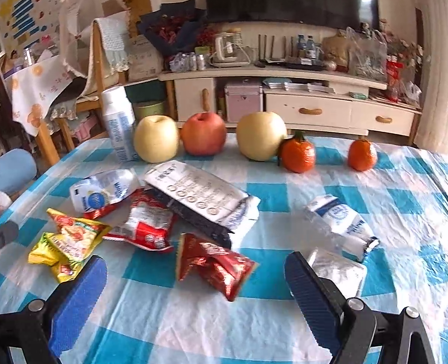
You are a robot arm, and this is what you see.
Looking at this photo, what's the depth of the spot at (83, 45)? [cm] approximately 115.3 cm
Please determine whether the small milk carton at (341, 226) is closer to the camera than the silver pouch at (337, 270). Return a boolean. false
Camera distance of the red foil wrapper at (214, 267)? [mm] approximately 183 mm
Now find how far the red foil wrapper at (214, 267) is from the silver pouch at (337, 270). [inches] approximately 4.6 in
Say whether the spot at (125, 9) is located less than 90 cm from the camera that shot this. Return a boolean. false
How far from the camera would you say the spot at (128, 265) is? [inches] approximately 8.4 in
